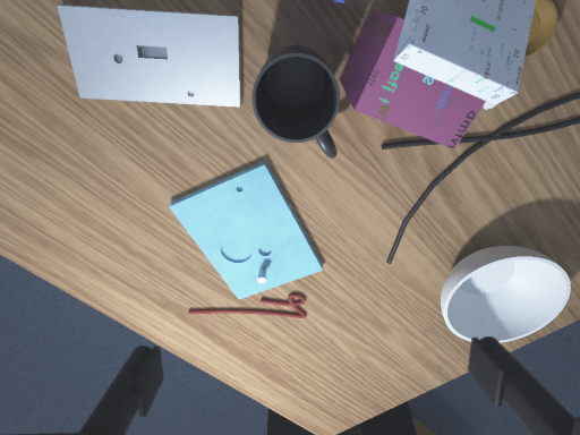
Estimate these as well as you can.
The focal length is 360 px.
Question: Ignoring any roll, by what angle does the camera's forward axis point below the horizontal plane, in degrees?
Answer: 58

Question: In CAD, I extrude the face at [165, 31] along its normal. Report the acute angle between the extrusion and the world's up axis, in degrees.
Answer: 0

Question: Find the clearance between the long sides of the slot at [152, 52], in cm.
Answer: 1

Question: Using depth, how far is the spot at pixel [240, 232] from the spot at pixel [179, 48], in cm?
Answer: 22

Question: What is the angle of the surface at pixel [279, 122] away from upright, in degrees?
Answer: 2

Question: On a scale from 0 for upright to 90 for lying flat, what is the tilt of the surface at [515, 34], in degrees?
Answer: 50

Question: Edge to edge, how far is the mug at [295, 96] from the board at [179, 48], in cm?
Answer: 2

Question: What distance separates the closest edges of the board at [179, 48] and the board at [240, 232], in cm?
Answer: 7

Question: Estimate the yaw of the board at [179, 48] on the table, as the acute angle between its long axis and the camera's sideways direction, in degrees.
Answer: 3

